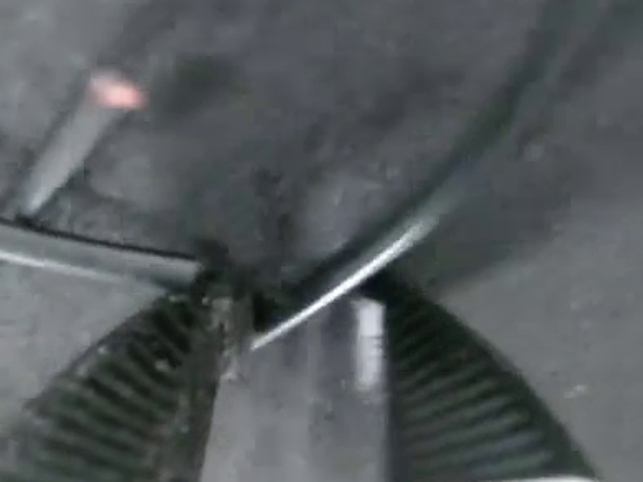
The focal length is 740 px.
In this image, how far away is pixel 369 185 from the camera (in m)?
0.111

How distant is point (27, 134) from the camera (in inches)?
4.10

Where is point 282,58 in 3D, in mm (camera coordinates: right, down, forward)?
(-5, -24, 97)

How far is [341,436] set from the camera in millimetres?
147

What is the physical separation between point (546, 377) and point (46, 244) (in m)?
0.088

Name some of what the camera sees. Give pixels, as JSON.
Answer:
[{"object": "thin cable", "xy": [357, 264]}]

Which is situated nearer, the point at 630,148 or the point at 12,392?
the point at 630,148

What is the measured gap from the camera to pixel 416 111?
0.336 ft

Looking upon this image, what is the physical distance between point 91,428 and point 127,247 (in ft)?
0.111

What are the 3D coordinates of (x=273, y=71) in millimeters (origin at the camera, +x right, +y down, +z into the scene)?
(-6, -23, 98)

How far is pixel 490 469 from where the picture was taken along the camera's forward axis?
3.49 inches

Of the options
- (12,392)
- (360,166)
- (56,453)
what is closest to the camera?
(56,453)

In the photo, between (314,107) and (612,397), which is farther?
(612,397)

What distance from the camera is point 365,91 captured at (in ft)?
0.329

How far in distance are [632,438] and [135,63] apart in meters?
0.114

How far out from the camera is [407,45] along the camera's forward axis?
9.6cm

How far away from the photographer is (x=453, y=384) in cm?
10.1

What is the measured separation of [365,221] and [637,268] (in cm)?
4.3
